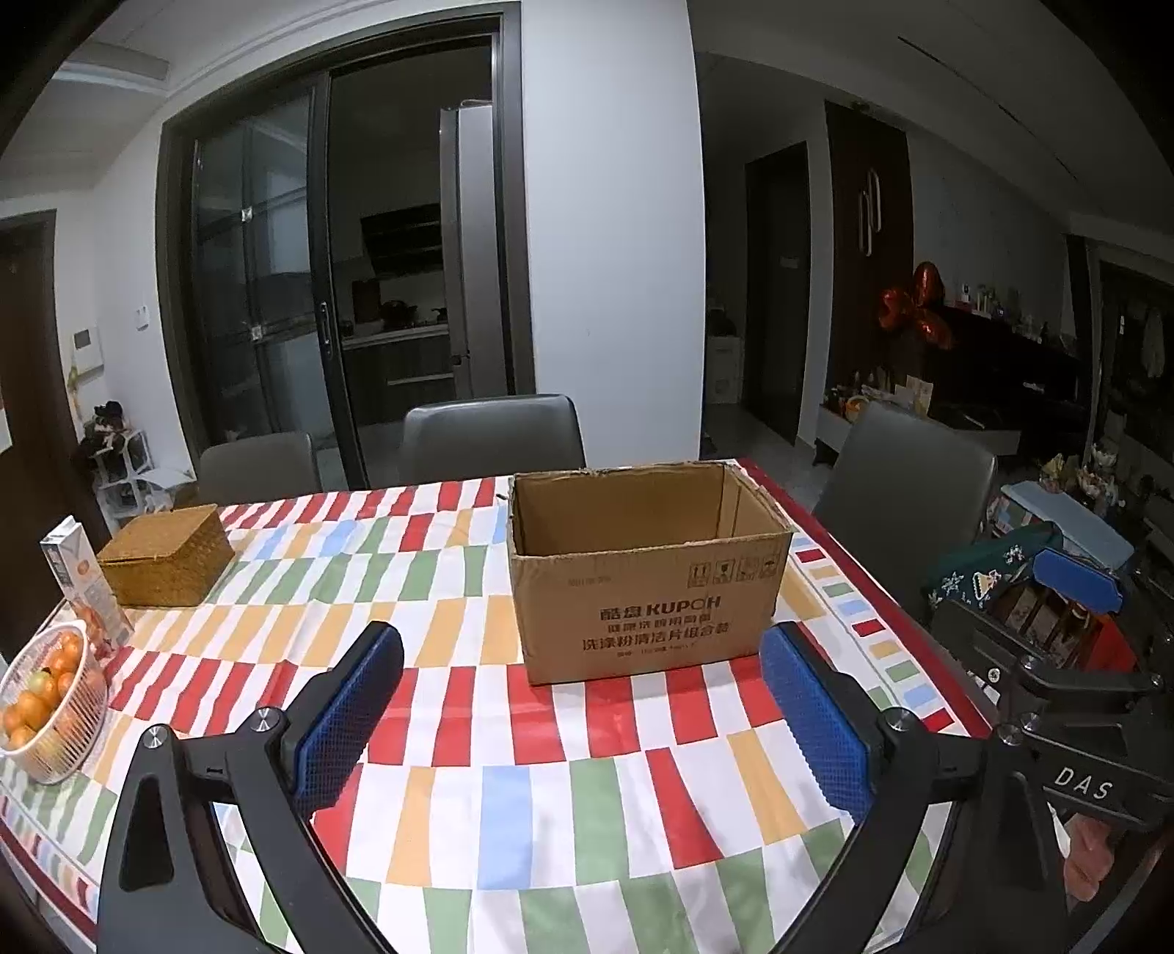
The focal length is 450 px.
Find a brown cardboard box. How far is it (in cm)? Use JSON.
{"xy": [637, 568], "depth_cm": 33.7}
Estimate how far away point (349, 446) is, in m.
1.612
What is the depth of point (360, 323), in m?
3.333
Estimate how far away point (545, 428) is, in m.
0.910
